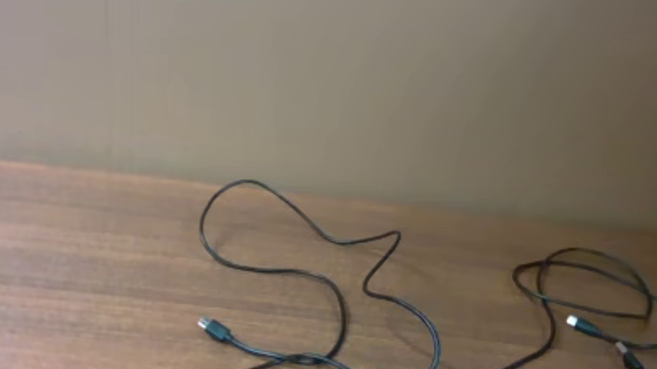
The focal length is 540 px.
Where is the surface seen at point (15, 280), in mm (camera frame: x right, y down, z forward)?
(-238, 74, 420)

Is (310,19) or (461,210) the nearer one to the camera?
(310,19)

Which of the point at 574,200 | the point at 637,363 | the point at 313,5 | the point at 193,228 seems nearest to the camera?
the point at 637,363

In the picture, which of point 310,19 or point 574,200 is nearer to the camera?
point 310,19

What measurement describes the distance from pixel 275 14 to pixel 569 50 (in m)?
0.32

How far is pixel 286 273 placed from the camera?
46.9 centimetres

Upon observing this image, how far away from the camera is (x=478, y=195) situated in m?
0.65

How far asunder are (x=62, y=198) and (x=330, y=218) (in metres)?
0.27

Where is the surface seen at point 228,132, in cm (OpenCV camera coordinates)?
(-11.1, -5.8, 62.0)

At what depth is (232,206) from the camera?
57.6cm

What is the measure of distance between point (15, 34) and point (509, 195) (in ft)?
1.88

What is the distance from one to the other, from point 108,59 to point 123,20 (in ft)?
0.15

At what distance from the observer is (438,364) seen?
38.2 centimetres

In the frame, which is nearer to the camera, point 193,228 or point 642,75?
point 193,228

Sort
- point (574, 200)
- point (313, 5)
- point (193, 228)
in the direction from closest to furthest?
1. point (193, 228)
2. point (313, 5)
3. point (574, 200)

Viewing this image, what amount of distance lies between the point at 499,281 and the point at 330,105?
264mm

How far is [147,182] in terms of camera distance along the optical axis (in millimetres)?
608

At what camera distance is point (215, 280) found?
0.45 metres

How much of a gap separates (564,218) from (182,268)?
461 mm

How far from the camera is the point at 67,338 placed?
1.203 feet

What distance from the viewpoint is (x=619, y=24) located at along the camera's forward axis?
567 millimetres

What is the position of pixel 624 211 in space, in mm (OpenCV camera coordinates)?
(370, 34, 650)

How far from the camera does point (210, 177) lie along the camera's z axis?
641 millimetres
